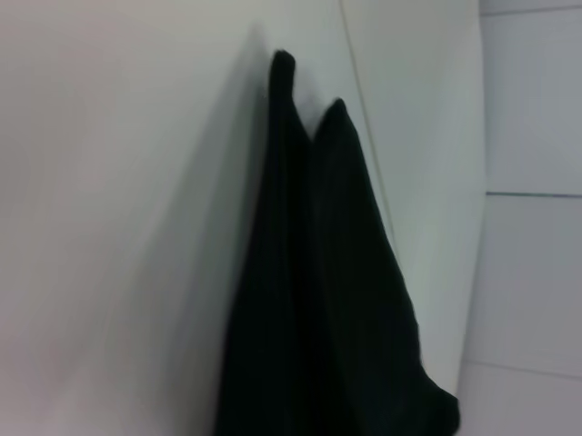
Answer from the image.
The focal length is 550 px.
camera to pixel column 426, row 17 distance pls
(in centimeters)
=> Roughly 53.9 cm.
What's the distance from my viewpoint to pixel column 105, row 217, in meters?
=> Roughly 0.165 m.
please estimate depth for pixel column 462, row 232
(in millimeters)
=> Roughly 868 mm.
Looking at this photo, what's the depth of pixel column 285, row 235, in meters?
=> Roughly 0.253 m.
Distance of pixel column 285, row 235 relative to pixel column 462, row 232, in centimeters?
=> Roughly 67.5 cm.
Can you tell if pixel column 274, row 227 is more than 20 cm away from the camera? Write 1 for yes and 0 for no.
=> 1
